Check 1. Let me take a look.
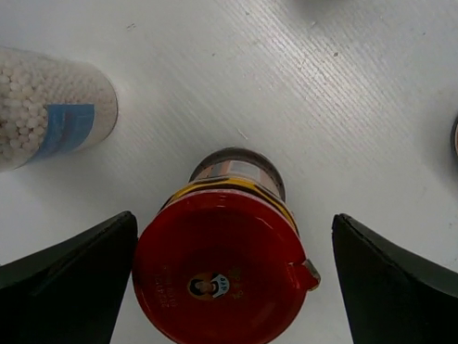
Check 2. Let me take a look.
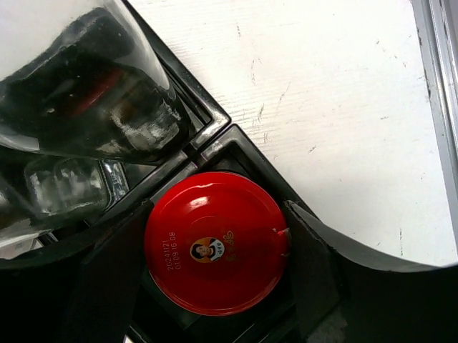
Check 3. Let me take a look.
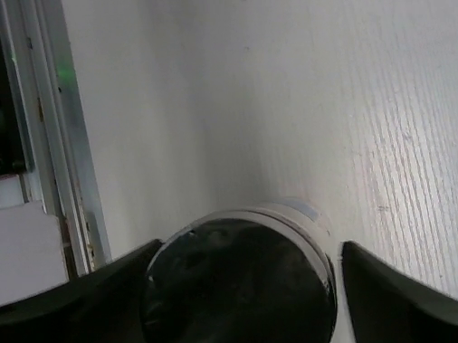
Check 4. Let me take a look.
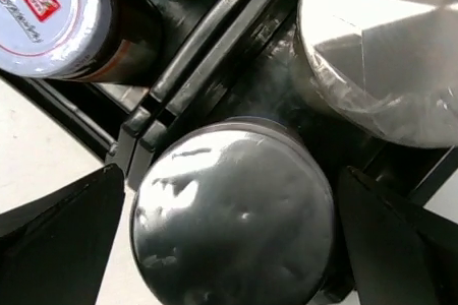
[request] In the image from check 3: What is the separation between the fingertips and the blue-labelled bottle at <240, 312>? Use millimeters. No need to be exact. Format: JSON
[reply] {"estimate_mm": 53}
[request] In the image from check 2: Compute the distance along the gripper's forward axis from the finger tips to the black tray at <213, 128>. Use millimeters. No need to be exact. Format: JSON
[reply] {"estimate_mm": 59}
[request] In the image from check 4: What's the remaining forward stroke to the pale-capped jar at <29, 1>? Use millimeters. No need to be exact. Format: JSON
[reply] {"estimate_mm": 60}
